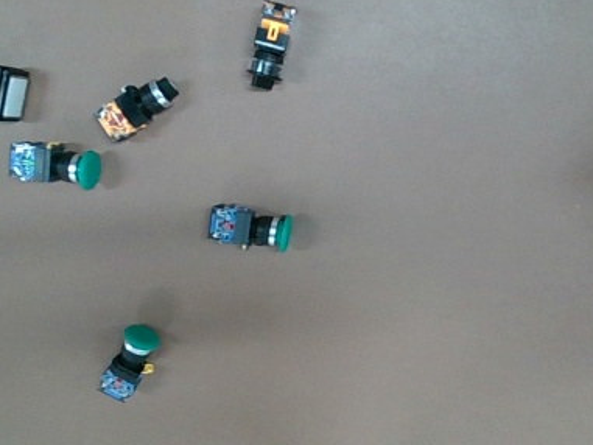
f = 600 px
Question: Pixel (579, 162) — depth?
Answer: approximately 58.6cm

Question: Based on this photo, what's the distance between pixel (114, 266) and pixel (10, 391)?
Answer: approximately 19.3cm

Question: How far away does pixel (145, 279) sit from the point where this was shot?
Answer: approximately 63.6cm

